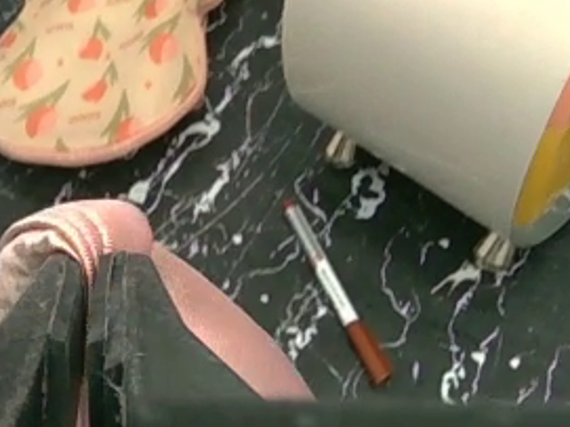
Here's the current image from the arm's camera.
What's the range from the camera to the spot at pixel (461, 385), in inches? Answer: 22.4 in
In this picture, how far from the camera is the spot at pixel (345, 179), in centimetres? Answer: 65.4 cm
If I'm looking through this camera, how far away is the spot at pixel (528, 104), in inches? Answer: 17.9 in
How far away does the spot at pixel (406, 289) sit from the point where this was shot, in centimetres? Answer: 60.6 cm
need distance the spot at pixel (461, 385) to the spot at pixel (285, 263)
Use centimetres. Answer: 13.2 cm
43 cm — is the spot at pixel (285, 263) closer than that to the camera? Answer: Nope
